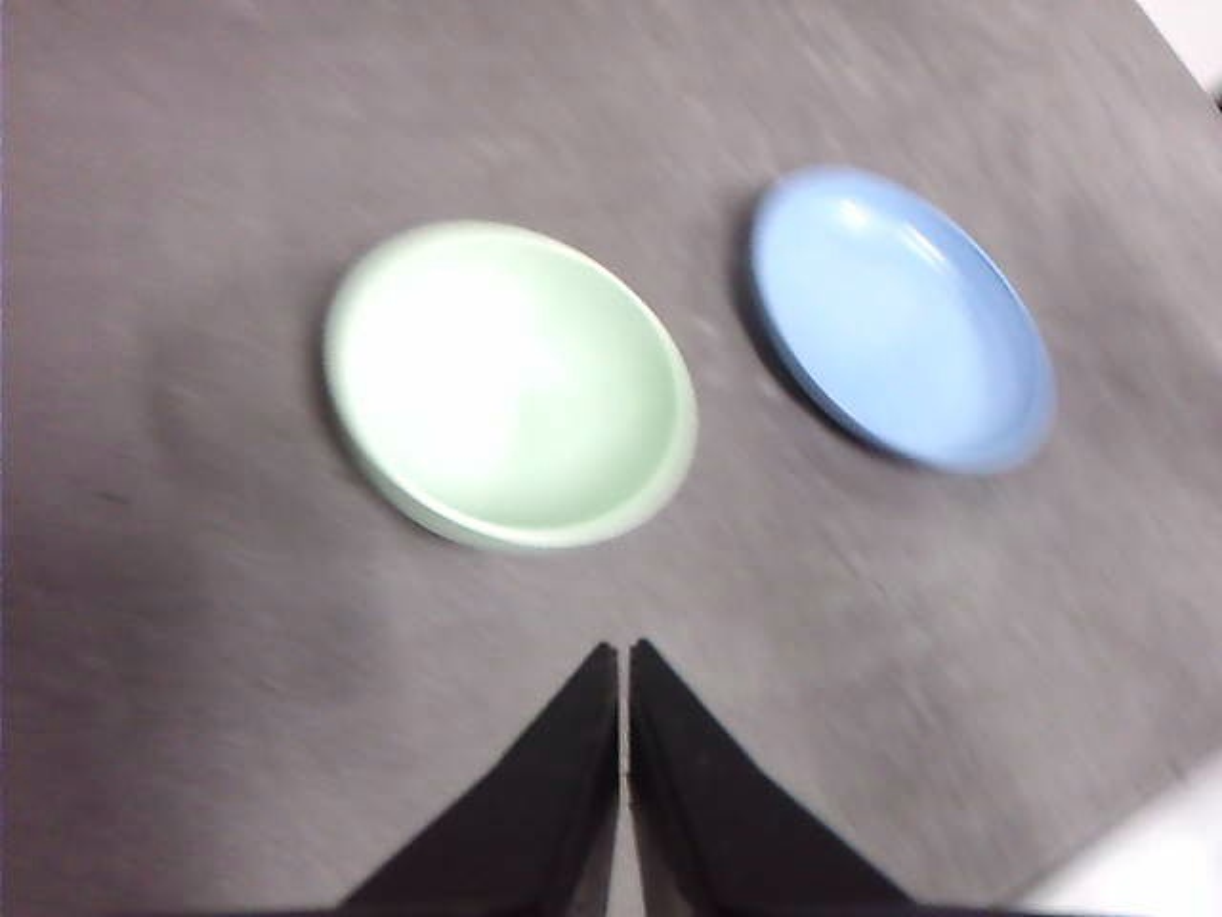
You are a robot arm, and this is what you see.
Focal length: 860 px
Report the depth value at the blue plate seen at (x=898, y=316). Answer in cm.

52.1 centimeters.

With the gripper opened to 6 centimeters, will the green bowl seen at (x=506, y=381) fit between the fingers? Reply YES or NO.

NO.

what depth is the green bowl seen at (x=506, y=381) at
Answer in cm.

38.2 centimeters.

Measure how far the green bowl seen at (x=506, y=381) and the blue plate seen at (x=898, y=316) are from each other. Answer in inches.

10.3 inches.

